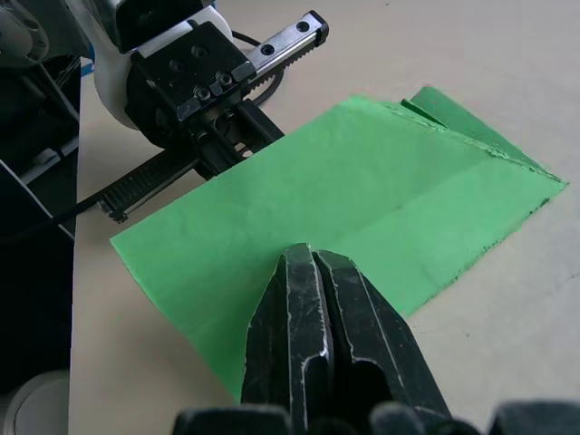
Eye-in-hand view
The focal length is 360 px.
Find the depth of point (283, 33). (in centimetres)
The depth is 15.7 cm.
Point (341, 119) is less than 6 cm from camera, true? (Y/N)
N
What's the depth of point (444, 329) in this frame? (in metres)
Its depth is about 0.112 m.
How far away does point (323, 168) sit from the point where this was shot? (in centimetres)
12.6 cm or so.
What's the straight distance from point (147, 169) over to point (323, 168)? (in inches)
Best guess: 3.3 in.
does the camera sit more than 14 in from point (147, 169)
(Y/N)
N
